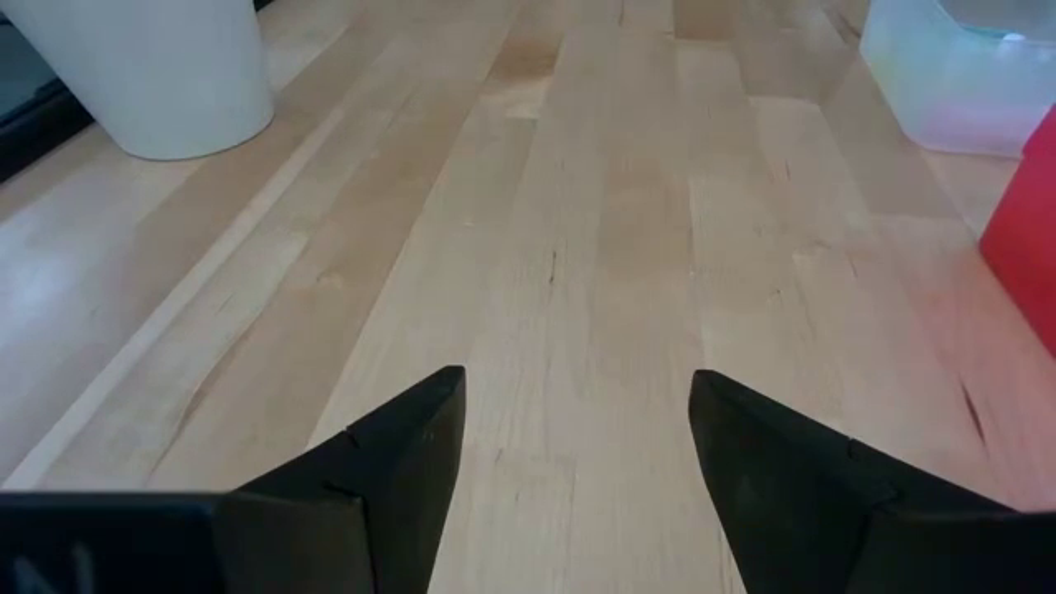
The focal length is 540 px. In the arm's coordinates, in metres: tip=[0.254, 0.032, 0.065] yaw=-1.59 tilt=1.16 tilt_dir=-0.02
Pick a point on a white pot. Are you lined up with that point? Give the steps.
White pot: at (155, 60)
Going straight down, the gripper lands at: (562, 549)
Offset right in the picture ≈ -0.206 m
Offset up in the picture ≈ 0.217 m
Picture right, in the arm's axes = (cos(yaw), sin(yaw)) = (cos(-1.59), sin(-1.59)) = (-0.019, -1.000)
Picture up, in the arm's axes = (-sin(yaw), cos(yaw)) = (1.000, -0.019)
Move = offset right × picture right + offset up × picture up = -0.206 × (-0.019, -1.000) + 0.217 × (1.000, -0.019) = (0.221, 0.202) m
New position = tip + move = (0.254, 0.032) + (0.221, 0.202) = (0.475, 0.234) m
Length of the move = √(0.221² + 0.202²) = 0.299 m
Lined up (within 0.02 m)? 0.299 ≥ 0.02, so no
